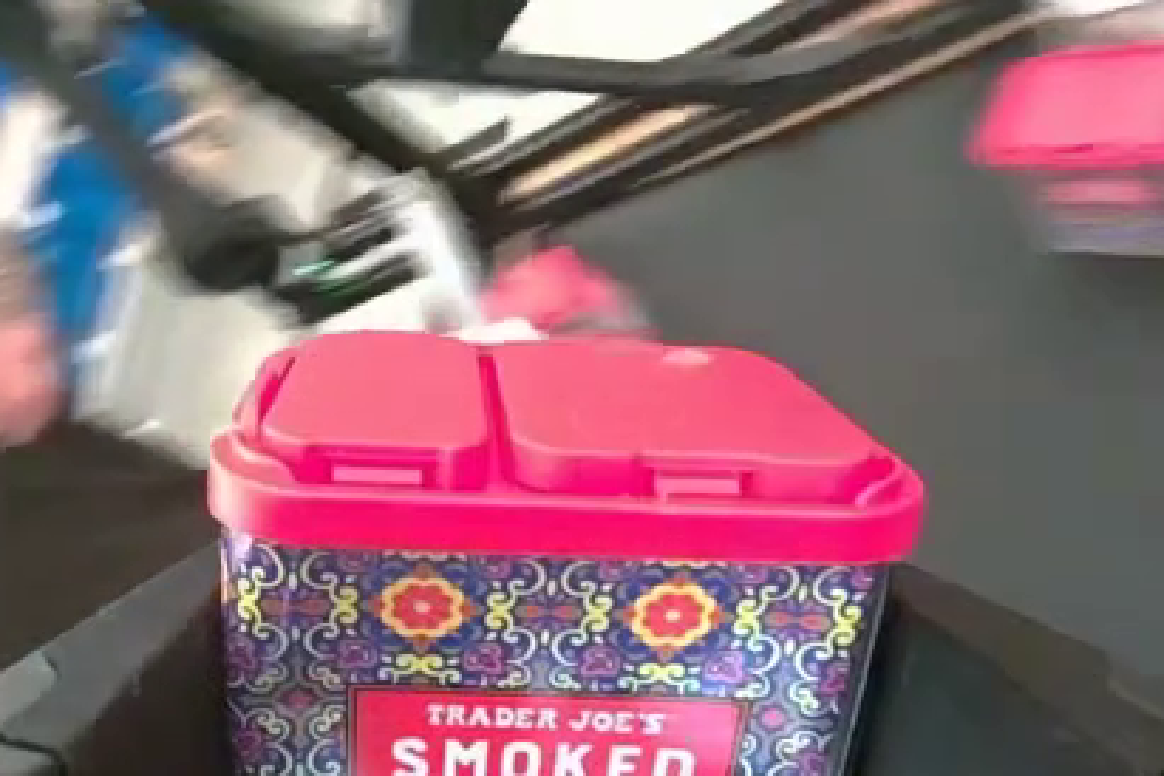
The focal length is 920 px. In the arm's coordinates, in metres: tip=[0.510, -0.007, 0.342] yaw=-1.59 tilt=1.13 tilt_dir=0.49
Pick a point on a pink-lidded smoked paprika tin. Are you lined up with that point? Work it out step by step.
Pink-lidded smoked paprika tin: at (559, 615)
Going straight down, the gripper lands at: (554, 573)
Error right in the image ≈ 0.016 m
Error up in the image ≈ -0.015 m
Image right, in the arm's axes = (cos(yaw), sin(yaw)) = (cos(-1.59), sin(-1.59)) = (-0.019, -1.000)
Image up, in the arm's axes = (-sin(yaw), cos(yaw)) = (1.000, -0.019)
Move = error right × image right + error up × image up = 0.016 × (-0.019, -1.000) + (-0.015) × (1.000, -0.019) = (-0.015, -0.016) m
New position = tip + move = (0.510, -0.007) + (-0.015, -0.016) = (0.495, -0.023) m
Distance to move = √((-0.015)² + (-0.016)²) = 0.022 m
Lined up (within 0.02 m)? 0.022 ≥ 0.02, so no
